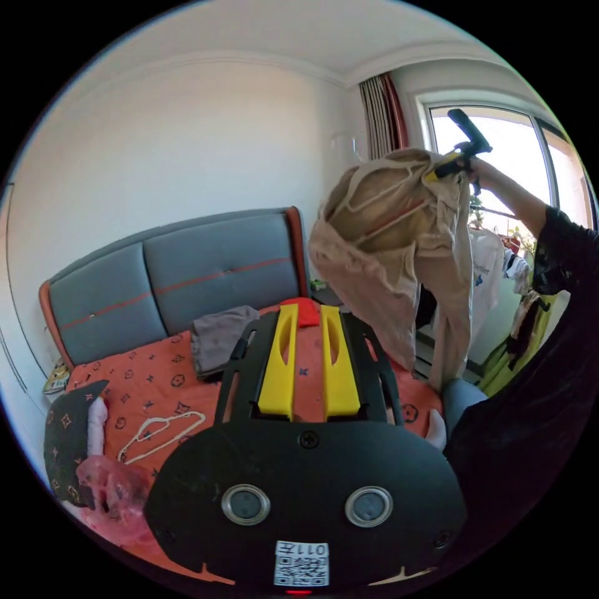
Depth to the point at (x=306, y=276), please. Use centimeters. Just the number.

147.3

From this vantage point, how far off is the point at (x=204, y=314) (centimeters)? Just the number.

113.5

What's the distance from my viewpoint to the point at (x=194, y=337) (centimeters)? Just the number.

84.4

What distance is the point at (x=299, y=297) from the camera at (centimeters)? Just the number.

139.3

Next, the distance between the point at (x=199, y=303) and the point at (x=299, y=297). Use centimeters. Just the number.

75.8

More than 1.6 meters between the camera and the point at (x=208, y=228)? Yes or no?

no

